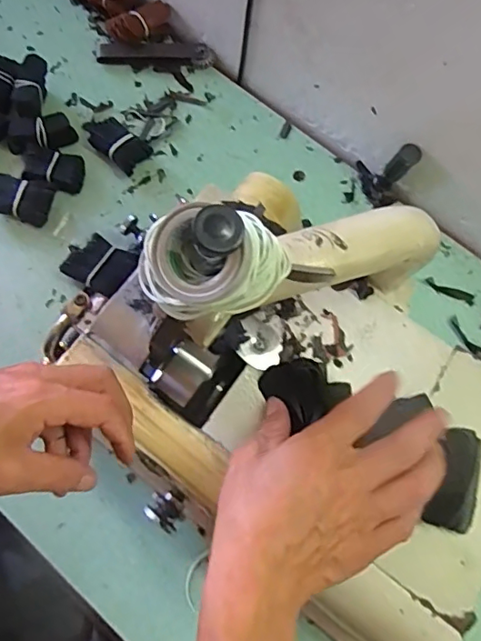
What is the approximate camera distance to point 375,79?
53.7 centimetres

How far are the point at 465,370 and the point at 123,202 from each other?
0.383 m

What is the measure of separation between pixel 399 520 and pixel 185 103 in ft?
1.653

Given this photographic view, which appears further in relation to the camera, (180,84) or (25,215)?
(180,84)

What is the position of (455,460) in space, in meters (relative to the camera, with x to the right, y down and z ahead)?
(0.154, 0.097, 0.426)

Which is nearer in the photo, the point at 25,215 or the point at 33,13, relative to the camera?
the point at 25,215

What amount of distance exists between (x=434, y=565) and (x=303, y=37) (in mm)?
500

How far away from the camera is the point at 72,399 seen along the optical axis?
330 millimetres

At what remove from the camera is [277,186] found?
47.3 centimetres

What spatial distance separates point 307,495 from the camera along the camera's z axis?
337 millimetres

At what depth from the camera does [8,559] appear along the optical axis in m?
0.531

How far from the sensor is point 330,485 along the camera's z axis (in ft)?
1.123

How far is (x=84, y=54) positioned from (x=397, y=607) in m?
0.648

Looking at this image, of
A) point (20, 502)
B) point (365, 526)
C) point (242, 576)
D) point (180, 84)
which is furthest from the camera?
point (180, 84)

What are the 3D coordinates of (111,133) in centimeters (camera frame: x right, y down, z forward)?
(-15.0, -21.7, 57.8)

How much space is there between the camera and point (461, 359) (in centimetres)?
46.4

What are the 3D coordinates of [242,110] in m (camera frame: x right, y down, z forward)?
(0.003, -0.269, 0.646)

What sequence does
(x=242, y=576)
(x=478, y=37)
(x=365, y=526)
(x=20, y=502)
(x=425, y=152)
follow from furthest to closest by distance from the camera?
(x=425, y=152) → (x=20, y=502) → (x=478, y=37) → (x=365, y=526) → (x=242, y=576)

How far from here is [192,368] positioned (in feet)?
1.410

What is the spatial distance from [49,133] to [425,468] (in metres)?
0.496

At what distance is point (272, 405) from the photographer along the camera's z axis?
414 mm

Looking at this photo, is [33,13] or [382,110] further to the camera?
[33,13]

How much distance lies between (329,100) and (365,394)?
38.0 centimetres
